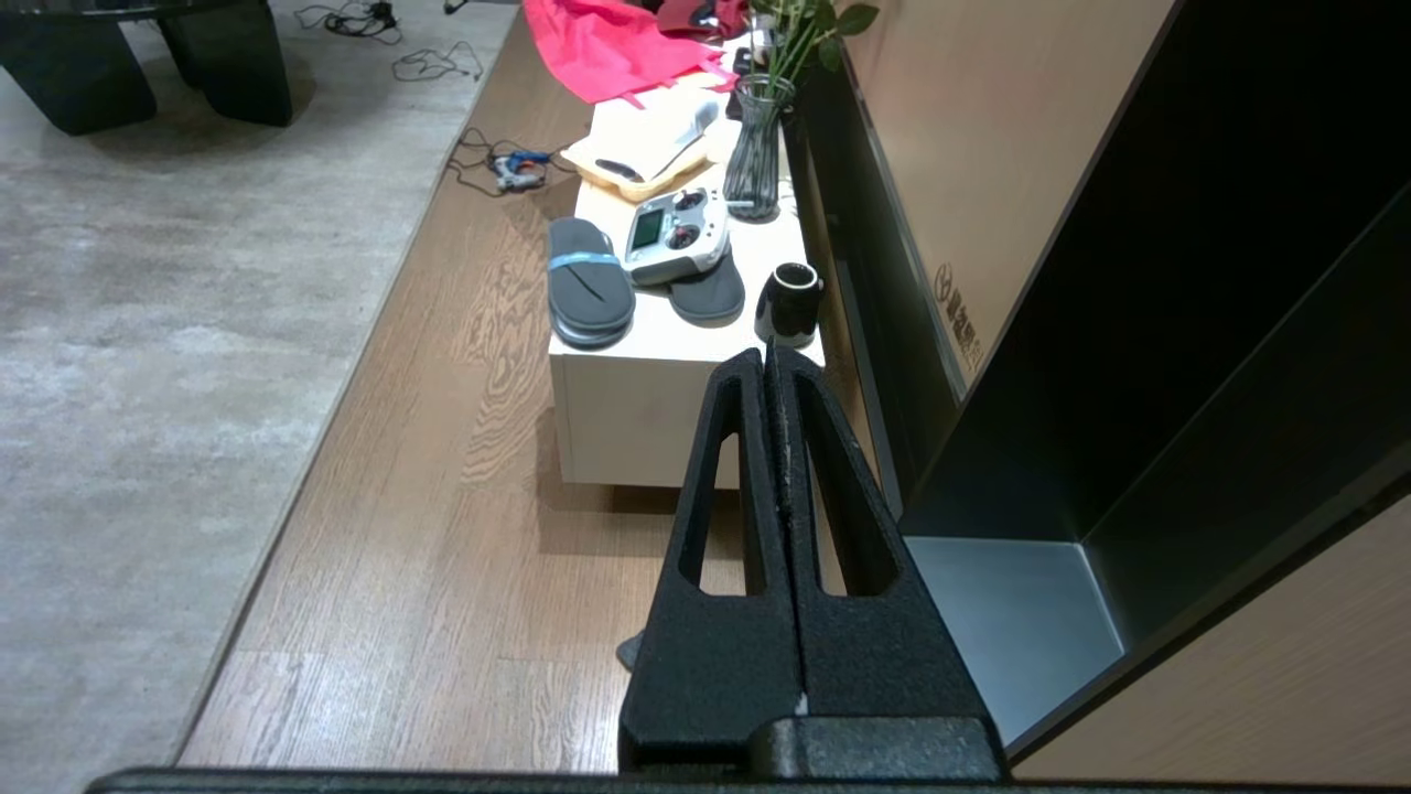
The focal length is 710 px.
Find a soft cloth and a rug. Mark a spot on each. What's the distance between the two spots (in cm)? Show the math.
Soft cloth: at (610, 56), depth ≈ 154.2 cm
Rug: at (207, 229), depth ≈ 165.0 cm
Offset across the image ≈ 102.8 cm
Depth offset = 165.0 − 154.2 = 10.8 cm
Straight-line distance = √(offset across the image² + depth offset²) = √(102.8² + 10.8²) = 103.4 cm
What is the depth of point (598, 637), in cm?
108.1
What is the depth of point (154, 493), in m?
1.172
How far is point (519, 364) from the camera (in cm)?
145.7
